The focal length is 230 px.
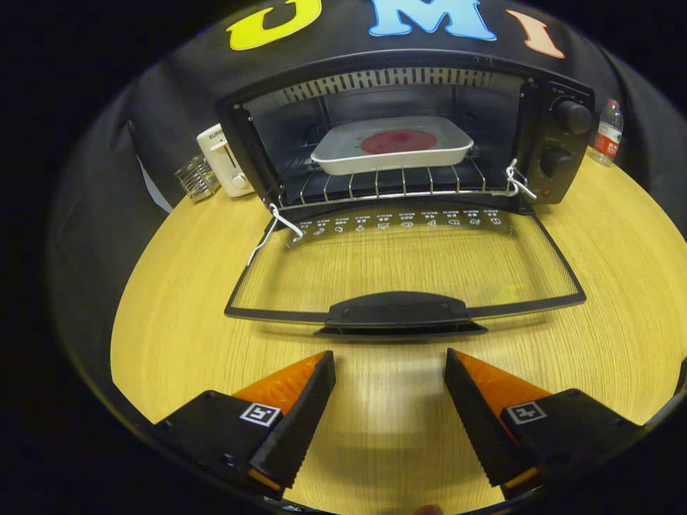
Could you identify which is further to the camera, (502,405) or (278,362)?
(278,362)

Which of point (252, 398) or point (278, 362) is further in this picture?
point (278, 362)

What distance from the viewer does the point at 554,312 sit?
0.388 ft

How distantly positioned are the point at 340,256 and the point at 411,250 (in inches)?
2.38

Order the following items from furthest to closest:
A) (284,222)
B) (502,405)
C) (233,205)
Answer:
(233,205)
(284,222)
(502,405)

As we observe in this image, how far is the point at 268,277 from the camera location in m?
0.203

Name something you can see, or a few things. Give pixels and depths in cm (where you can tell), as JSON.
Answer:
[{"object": "white rectangular tray", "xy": [352, 154]}, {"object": "wire rack", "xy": [388, 184]}, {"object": "clear glass", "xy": [197, 177]}, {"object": "water bottle", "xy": [607, 132]}, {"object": "small white toaster", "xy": [223, 162], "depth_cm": 26.3}, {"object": "black toaster oven", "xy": [559, 93]}]

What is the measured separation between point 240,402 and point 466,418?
107 millimetres

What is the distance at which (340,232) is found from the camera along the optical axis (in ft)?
0.705

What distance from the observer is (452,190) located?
0.547 ft

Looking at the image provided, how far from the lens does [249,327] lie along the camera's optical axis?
179 mm

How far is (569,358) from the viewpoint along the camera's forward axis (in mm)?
90

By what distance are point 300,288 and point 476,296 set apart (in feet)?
0.462

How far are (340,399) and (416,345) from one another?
7.1cm

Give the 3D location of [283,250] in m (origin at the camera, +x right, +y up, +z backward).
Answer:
(-0.058, 0.008, -0.217)

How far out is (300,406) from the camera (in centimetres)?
8.0

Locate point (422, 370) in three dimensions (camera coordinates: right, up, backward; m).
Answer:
(0.048, -0.087, -0.130)

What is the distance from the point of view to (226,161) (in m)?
0.263
